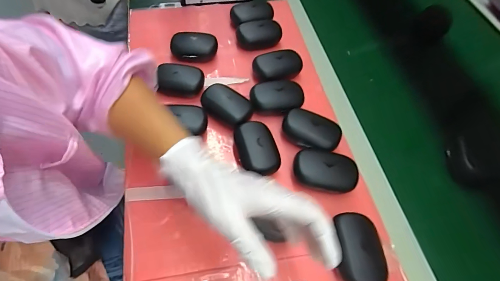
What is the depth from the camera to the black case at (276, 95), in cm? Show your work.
Edge pixels: (250, 100), (304, 94)
Real span across the line of sight ≈ 9.0 cm
Span in the image = √((304 − 250)² + (100 − 94)²) = 54 px
Focal length ≈ 280 px
Depth = focal length × real span ÷ span in the image = 280 × 9.0 ÷ 54 = 46.7 cm
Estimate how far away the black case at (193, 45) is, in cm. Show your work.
Edge pixels: (169, 46), (217, 47)
Real span across the line of sight ≈ 9.1 cm
Span in the image = √((217 − 169)² + (47 − 46)²) = 48 px
Depth = focal length × real span ÷ span in the image = 280 × 9.1 ÷ 48 = 53.1 cm
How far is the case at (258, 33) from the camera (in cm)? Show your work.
Edge pixels: (236, 38), (282, 32)
Real span across the line of sight ≈ 9.1 cm
Span in the image = √((282 − 236)² + (38 − 32)²) = 46 px
Depth = focal length × real span ÷ span in the image = 280 × 9.1 ÷ 46 = 55.4 cm
